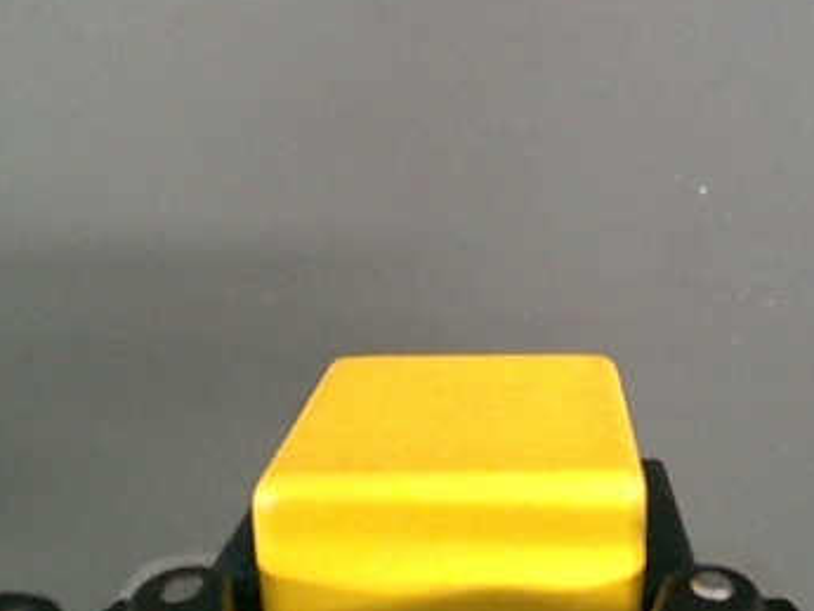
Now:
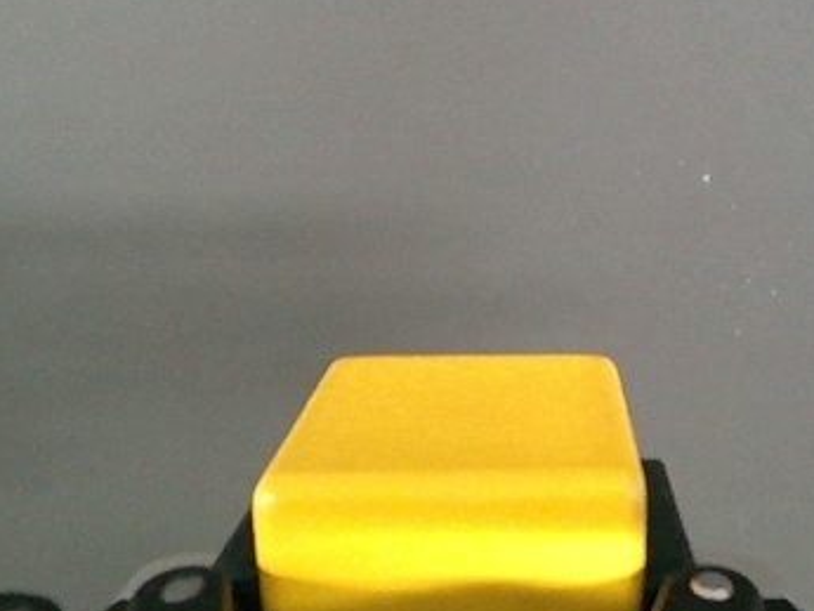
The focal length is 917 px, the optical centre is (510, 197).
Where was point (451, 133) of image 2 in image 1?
[456, 146]
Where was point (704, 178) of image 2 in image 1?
[701, 190]
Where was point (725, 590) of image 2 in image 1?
on the gripper
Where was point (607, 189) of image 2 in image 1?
[607, 201]
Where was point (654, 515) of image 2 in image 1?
on the gripper
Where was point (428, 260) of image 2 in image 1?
[432, 270]
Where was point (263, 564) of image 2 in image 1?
on the gripper
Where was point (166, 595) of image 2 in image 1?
on the gripper
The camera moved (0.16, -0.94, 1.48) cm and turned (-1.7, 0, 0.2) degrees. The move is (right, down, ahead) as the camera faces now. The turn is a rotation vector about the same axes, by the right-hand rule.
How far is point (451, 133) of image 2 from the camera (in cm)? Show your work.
In image 1: (456, 146)
Lens distortion: small
Corrected for the turn = (456, 146) rotated by (1.7, 0, -0.2) degrees = (456, 119)
Disparity in y = 119 − 133 = -14 px
Pixels from centre = 119 − 197 = -78 px
Depth = (focal length × move down − pixels from centre × move ahead) / disparity = (917 × (-0.94) − (-78) × 1.48) / (-14) = (-861.98 − (-115.44)) / (-14) = -746.54 / (-14) = 53.3 cm
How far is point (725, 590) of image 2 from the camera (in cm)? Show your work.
In image 1: it moves with the camera, so can't triangulate
Depth by eye ≈ 11.4 cm
